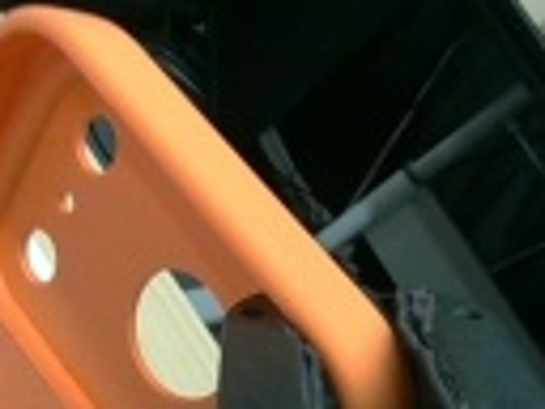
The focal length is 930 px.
[request] Estimate how far from the lens pixel x=500, y=176 is. I need it in metres.
[reply] 1.72 m
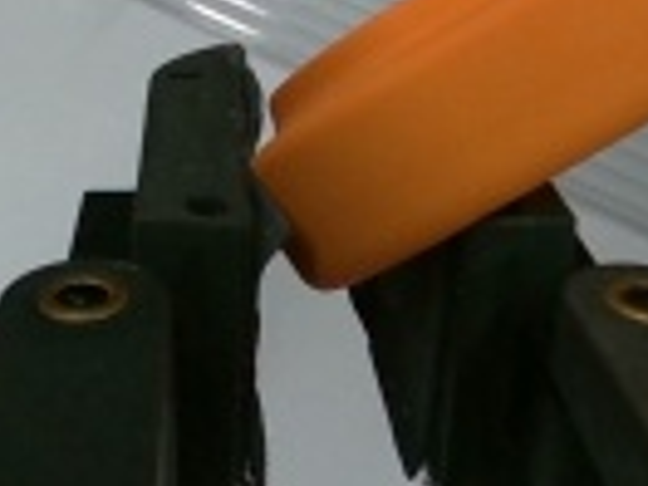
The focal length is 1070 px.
[request] Estimate how far from the lens pixel x=473, y=277 is. I need it in metres.
[reply] 0.09 m
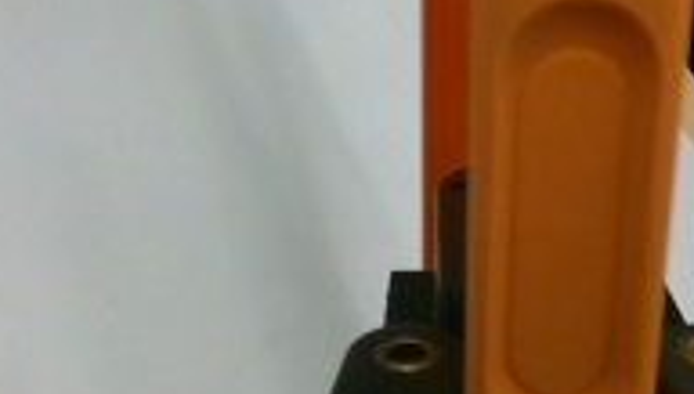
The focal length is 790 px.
[request] Estimate how far from the lens pixel x=410, y=384 is. I need it in metres.
[reply] 0.07 m
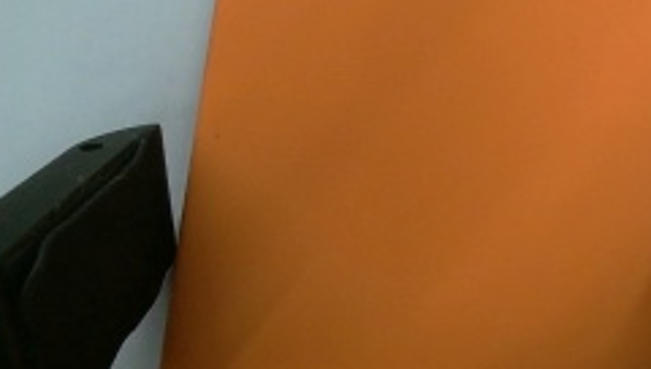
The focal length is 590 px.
[request] Estimate how far from the lens pixel x=280, y=340 is. I need it in metres.
[reply] 0.09 m
